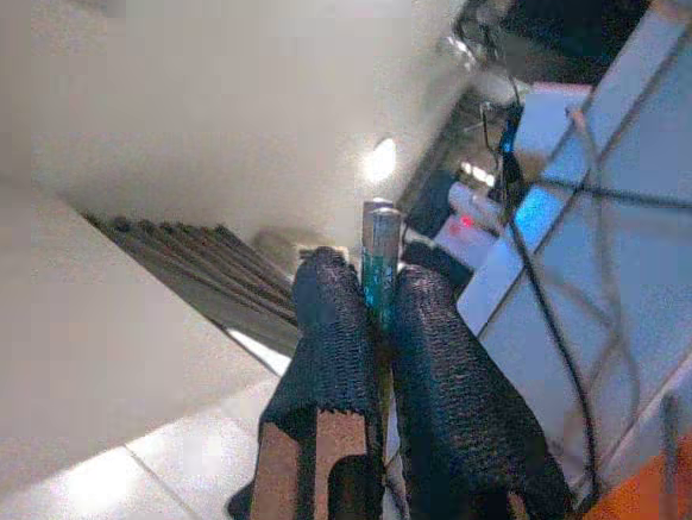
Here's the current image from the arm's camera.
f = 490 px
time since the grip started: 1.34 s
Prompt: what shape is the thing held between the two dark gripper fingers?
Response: a thin cylinder

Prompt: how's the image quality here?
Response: grainy and a bit blurry

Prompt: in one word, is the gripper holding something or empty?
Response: holding

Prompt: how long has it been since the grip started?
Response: 1.34 seconds

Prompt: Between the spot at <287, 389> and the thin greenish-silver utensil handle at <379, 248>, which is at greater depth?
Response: the thin greenish-silver utensil handle at <379, 248>

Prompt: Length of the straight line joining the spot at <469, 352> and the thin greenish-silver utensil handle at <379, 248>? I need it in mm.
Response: Roughly 29 mm.

